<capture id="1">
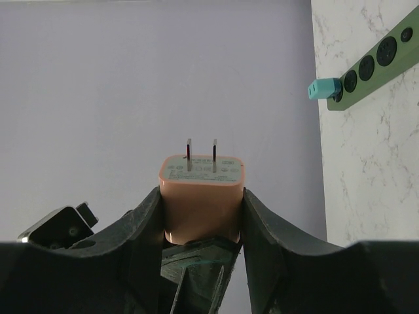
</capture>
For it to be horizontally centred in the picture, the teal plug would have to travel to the left.
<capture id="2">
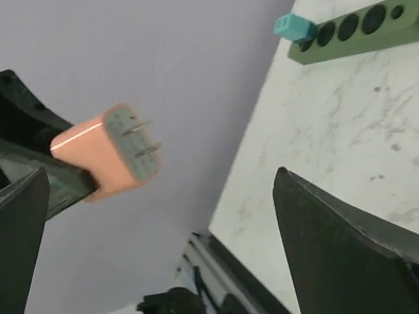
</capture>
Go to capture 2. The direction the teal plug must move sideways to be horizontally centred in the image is left.
